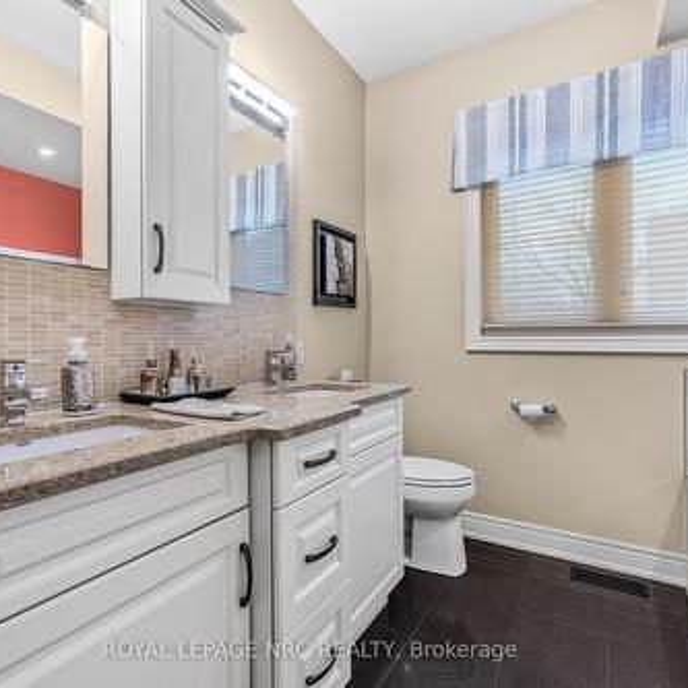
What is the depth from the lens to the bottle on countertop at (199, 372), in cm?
161.0
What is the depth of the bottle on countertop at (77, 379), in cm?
122.8
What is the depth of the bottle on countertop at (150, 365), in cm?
145.2
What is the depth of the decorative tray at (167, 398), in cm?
140.6
